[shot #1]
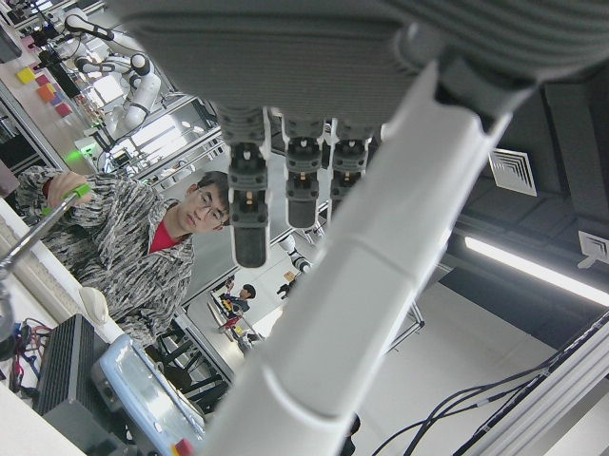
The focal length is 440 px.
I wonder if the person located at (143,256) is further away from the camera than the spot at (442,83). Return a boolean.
true
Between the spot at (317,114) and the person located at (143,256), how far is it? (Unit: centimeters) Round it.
152 centimetres
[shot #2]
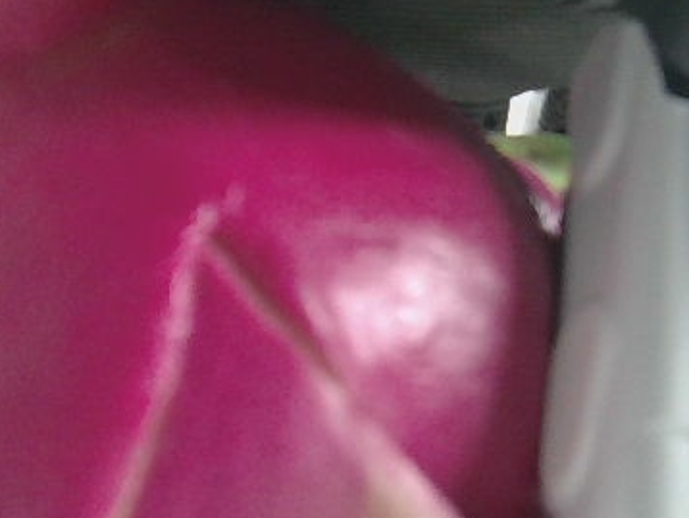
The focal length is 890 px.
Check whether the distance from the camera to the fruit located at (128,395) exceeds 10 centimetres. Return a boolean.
false
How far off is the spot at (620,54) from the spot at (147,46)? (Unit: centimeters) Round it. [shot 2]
4 centimetres
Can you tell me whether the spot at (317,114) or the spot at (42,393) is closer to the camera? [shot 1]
the spot at (317,114)
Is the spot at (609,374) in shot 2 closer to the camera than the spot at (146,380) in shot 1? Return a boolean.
true
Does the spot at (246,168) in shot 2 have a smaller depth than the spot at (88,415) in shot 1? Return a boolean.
true
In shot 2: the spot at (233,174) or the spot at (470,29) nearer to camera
the spot at (233,174)
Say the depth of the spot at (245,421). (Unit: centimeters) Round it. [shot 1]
7 centimetres
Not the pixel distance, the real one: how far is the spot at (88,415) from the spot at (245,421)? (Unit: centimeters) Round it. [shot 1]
59 centimetres
